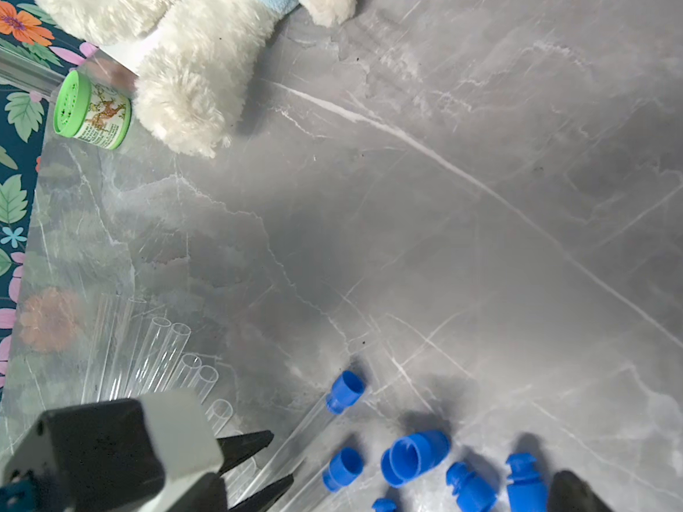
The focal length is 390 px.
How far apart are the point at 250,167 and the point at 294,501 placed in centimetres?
22.4

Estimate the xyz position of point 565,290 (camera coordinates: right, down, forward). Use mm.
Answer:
(96, 14, 158)

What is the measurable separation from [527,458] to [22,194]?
2.750ft

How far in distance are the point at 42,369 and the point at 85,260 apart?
15.3cm

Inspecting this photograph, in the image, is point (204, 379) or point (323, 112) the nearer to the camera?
point (323, 112)

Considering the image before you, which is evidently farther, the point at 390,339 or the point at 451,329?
the point at 390,339

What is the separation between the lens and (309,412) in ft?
0.777

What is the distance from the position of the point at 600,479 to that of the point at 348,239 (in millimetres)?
165

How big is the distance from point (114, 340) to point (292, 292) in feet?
0.850

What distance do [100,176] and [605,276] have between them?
55.9cm

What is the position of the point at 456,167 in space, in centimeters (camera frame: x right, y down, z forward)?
(6.1, -4.3, 20.2)

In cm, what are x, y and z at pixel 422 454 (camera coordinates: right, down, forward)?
(3.4, 7.6, 15.6)

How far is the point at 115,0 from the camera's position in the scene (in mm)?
297

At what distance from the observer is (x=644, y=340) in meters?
0.137

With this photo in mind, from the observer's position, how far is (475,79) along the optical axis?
0.204m

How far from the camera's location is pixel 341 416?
8.71 inches

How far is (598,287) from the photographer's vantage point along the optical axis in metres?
0.150

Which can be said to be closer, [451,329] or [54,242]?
[451,329]

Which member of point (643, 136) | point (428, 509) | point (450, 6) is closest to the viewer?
point (643, 136)

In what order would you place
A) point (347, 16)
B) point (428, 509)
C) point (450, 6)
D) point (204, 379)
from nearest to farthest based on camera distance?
point (428, 509) → point (450, 6) → point (347, 16) → point (204, 379)

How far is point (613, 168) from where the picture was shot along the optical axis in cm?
15.4

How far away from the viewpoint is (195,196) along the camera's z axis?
365 mm

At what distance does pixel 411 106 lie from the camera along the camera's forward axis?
0.227 metres
